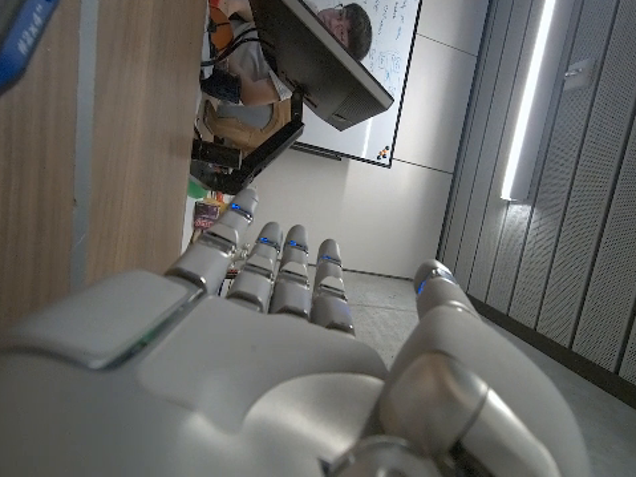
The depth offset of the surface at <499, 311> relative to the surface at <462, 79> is -0.55 meters.
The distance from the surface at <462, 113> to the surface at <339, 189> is 1.15 meters.
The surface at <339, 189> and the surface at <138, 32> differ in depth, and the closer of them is the surface at <138, 32>.
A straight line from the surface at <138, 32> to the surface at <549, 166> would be 1.88 meters long.
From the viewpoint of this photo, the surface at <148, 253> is 0.38 meters away.
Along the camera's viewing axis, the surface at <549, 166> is 1.49 meters out.
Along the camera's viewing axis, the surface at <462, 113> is 2.26 meters out.
